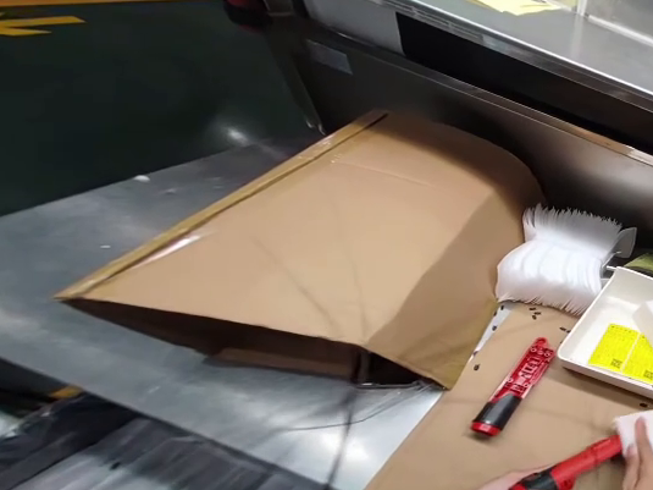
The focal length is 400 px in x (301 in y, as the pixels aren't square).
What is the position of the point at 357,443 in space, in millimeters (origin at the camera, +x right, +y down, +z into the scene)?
(11, 282, 528)

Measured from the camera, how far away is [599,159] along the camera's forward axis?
1.795ft

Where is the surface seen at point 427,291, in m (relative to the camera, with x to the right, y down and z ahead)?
(0.075, 0.064, 0.503)

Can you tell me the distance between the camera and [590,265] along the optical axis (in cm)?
51.5

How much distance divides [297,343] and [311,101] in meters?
0.572

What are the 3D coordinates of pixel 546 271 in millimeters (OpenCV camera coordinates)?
(223, 42, 527)

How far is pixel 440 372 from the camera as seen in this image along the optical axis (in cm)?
52.3

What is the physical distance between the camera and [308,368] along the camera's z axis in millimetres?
615

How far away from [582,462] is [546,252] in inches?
13.86

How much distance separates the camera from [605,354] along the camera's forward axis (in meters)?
0.487

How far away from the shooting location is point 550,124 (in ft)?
1.858

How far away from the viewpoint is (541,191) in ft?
2.244

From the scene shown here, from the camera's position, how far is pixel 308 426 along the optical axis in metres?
0.557

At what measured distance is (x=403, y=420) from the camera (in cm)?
52.6
